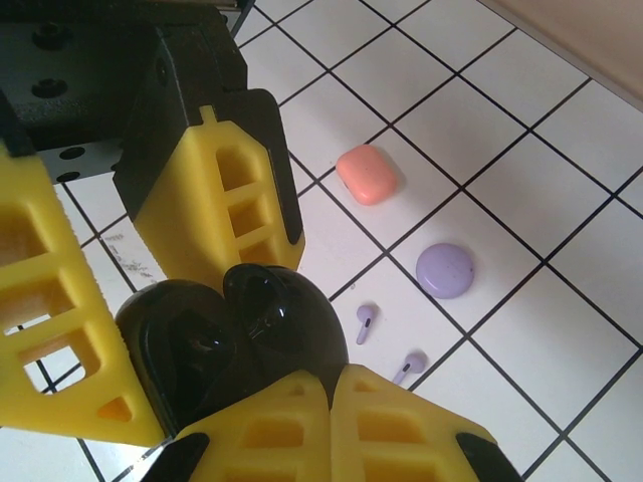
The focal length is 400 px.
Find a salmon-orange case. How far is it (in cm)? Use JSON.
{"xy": [367, 173], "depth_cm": 37.4}
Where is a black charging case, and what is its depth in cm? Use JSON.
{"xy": [226, 346], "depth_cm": 8.4}
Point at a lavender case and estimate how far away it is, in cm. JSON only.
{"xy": [445, 269], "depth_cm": 33.7}
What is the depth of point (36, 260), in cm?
6.4
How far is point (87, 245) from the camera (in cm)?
38.6
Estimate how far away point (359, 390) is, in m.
0.079
